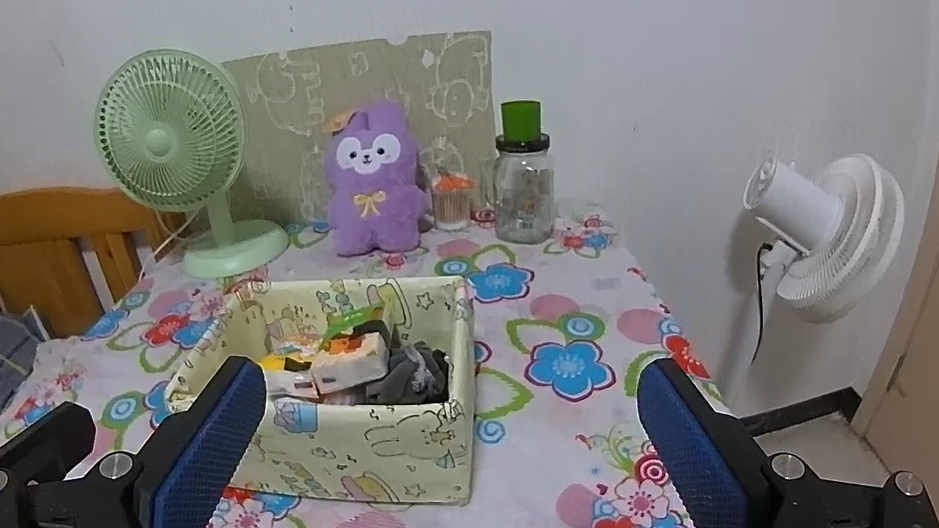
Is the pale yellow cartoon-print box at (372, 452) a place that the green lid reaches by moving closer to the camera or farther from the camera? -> Closer.
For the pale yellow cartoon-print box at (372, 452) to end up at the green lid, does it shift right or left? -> Right.
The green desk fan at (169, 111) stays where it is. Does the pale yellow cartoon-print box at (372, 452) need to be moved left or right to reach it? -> Left.
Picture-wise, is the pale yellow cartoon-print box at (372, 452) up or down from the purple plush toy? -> Down.
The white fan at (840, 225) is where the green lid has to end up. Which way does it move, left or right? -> Right.
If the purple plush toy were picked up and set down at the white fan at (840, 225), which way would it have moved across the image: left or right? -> Right.
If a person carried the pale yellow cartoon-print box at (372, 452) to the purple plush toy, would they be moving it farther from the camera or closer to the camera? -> Farther.
